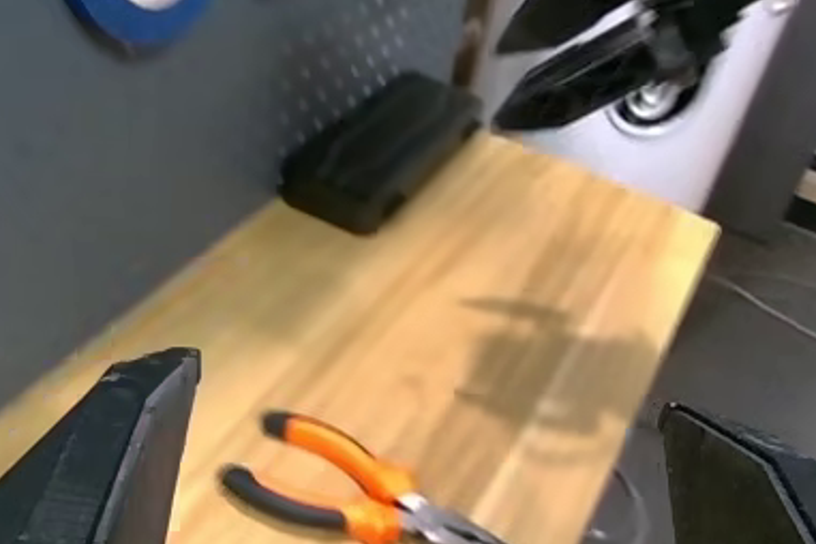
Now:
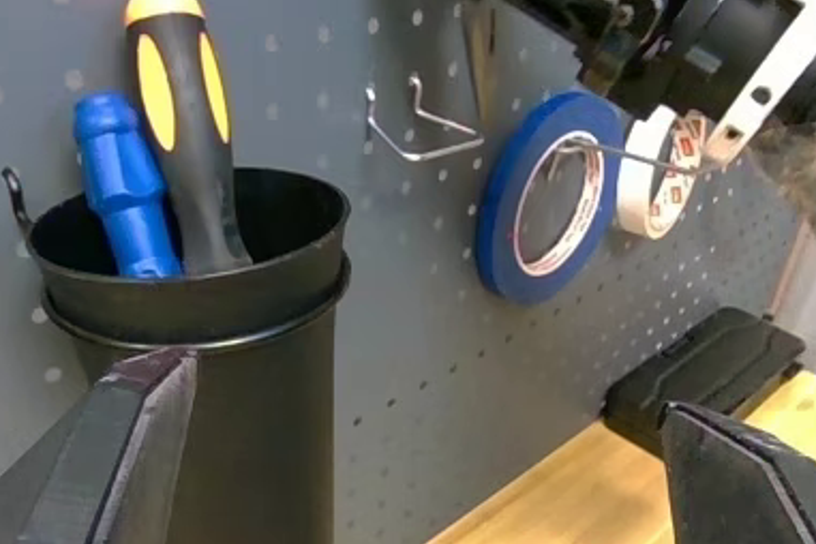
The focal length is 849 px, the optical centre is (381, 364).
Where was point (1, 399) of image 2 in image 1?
out of view
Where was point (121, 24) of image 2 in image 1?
out of view
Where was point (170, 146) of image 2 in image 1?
out of view
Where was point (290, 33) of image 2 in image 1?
out of view
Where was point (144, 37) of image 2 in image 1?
out of view
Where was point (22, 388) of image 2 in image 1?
out of view
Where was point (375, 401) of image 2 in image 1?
out of view
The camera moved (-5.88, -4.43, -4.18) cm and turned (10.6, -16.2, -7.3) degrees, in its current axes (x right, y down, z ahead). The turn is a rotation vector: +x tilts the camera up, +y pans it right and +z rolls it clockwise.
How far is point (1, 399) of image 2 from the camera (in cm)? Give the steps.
In image 1: out of view, so can't triangulate
Depth by eye ≈ 27.6 cm
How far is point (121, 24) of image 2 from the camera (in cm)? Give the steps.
In image 1: out of view, so can't triangulate
Depth by eye ≈ 25.5 cm
